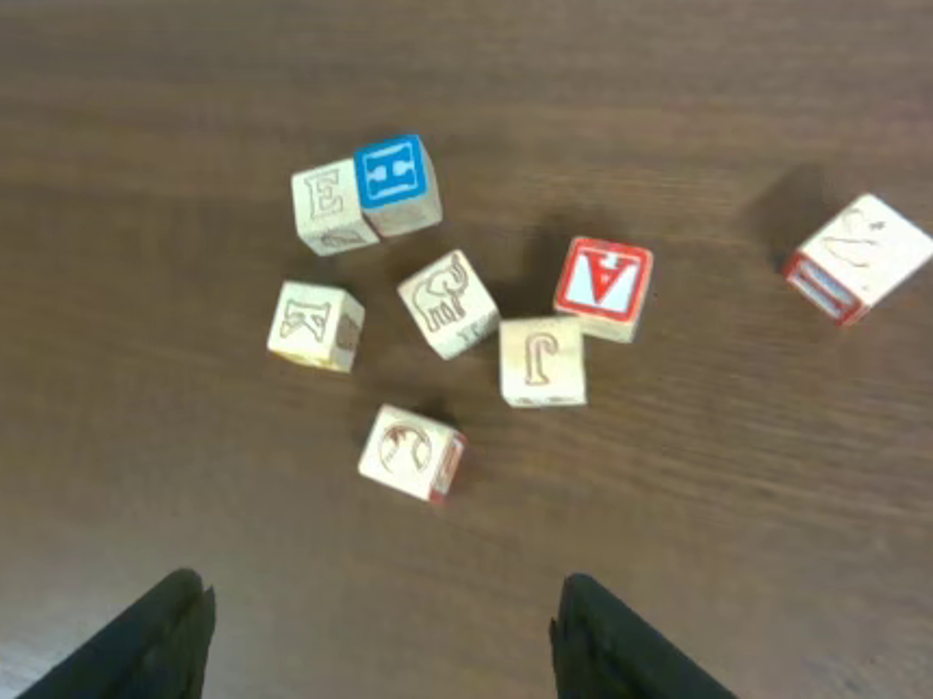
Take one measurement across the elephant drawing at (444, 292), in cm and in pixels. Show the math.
True span ~ 2.3 cm
Edges: (415, 307), (468, 281)
Span in pixels = sqrt((468 - 415)**2 + (307 - 281)**2) = 59 px
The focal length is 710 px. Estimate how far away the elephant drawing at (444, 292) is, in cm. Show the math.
Depth = focal length * true span / span in pixels = 710 * 2.3 / 59 = 27.7 cm
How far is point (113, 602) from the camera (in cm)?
33.1
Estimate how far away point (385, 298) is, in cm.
32.6
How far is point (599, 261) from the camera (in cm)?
26.8
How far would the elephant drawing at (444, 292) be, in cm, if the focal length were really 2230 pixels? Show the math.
Depth = focal length * true span / span in pixels = 2230 * 2.3 / 59 = 86.9 cm
